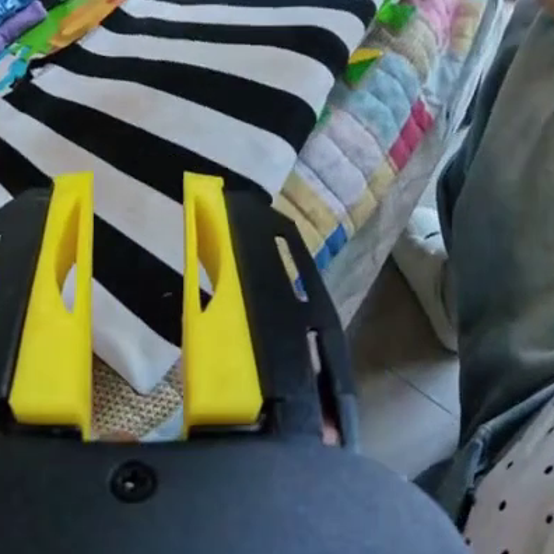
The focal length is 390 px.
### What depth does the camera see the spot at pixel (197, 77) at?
Roughly 12.1 inches.

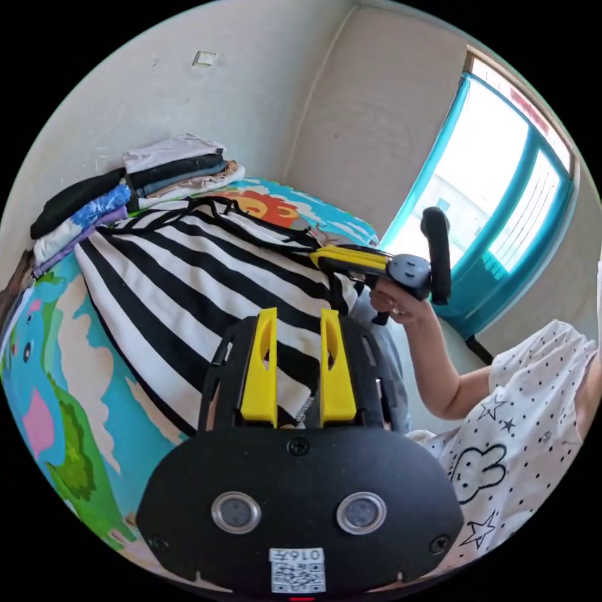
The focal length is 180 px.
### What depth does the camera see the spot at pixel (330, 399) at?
Roughly 2.6 inches.

